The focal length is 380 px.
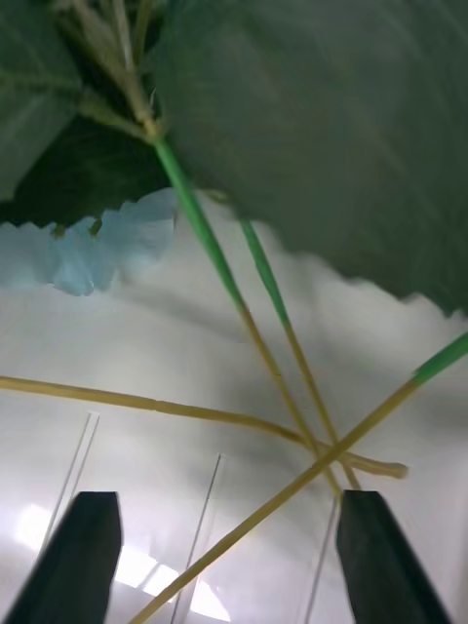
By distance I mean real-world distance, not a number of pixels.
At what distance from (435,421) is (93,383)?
150mm

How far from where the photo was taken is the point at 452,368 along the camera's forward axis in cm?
16.5

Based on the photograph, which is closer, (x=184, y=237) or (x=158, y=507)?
(x=158, y=507)

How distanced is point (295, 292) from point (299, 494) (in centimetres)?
8.7

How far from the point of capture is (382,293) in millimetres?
173

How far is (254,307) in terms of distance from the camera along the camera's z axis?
0.574 feet

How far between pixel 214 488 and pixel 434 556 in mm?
93

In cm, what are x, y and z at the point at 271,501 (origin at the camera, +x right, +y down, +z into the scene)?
(1.7, 7.9, 15.9)

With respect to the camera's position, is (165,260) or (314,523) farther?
(165,260)

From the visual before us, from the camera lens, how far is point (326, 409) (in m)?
0.165

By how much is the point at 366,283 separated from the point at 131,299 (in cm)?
10.8

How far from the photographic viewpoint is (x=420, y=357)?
0.167 m

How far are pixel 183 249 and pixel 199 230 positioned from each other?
0.011 m

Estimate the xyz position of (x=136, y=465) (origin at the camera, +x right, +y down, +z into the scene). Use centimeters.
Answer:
(-4.1, 6.6, 16.5)

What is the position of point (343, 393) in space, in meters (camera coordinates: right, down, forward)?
(0.049, 0.035, 0.166)

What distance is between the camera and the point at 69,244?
0.167 meters

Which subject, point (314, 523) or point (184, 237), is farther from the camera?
point (184, 237)

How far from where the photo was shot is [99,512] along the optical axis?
0.104 metres

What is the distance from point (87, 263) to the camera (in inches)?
6.78

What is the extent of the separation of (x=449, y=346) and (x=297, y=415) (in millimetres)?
73

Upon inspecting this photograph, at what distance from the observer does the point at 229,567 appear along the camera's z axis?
156 millimetres
